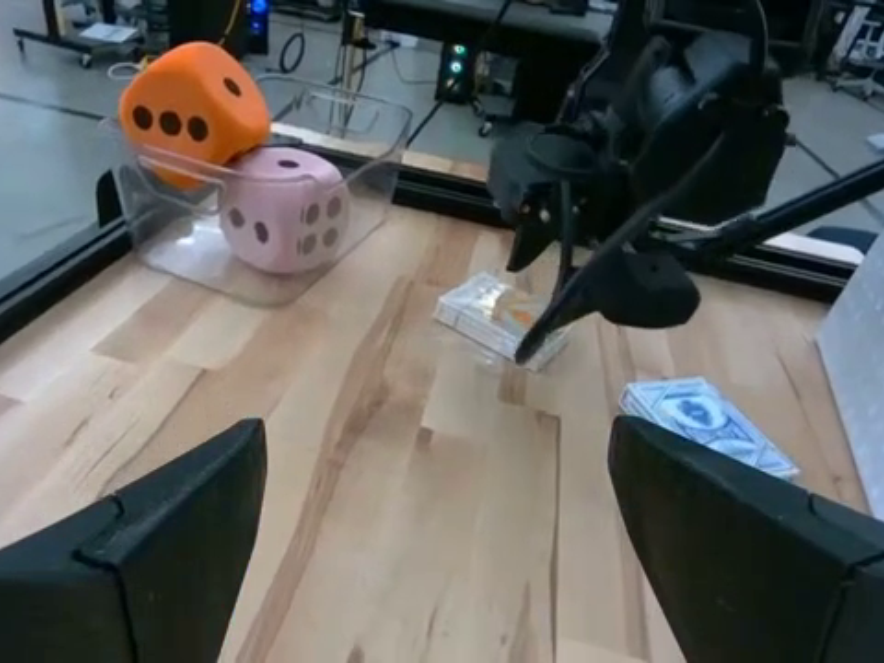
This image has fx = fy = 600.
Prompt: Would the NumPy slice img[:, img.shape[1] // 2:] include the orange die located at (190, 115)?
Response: no

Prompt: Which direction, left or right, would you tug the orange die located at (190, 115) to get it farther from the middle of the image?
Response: left

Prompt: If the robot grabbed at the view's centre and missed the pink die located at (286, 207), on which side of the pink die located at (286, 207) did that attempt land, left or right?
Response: right

